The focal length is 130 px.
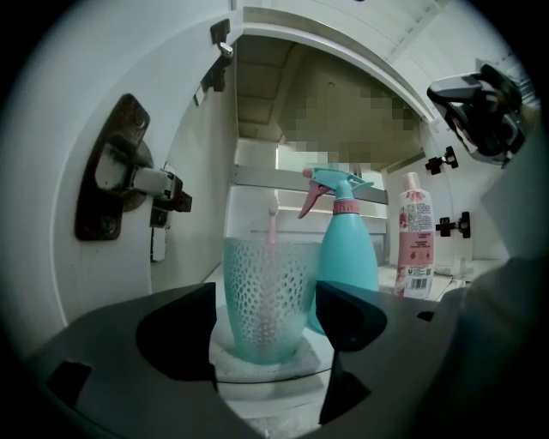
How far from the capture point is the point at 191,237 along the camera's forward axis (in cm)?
18.5

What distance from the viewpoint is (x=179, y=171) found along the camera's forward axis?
0.419 ft

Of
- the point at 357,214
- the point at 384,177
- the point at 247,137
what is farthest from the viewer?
the point at 384,177

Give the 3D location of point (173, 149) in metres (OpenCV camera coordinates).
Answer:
(-0.105, -0.075, 0.105)

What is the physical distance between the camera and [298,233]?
55.8cm

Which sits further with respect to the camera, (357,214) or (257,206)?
(257,206)

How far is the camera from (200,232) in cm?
22.3

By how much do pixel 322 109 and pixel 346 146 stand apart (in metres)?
0.188

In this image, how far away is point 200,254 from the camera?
0.740 ft

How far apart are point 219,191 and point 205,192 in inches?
4.18

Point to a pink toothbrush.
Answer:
(272, 227)

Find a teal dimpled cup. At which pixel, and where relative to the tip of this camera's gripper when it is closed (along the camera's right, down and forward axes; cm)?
[267, 295], offset (-1.1, -1.5, -5.0)

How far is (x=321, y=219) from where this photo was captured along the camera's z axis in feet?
1.908

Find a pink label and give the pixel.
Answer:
(415, 237)

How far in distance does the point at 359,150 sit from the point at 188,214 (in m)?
0.575

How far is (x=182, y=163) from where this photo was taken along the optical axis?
0.427ft

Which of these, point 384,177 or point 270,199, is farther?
point 384,177

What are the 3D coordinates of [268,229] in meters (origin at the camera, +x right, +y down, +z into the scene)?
(-0.025, 0.038, 0.535)

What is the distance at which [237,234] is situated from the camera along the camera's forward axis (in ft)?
1.662

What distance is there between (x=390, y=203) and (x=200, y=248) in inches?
36.02

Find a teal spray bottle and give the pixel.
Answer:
(347, 256)
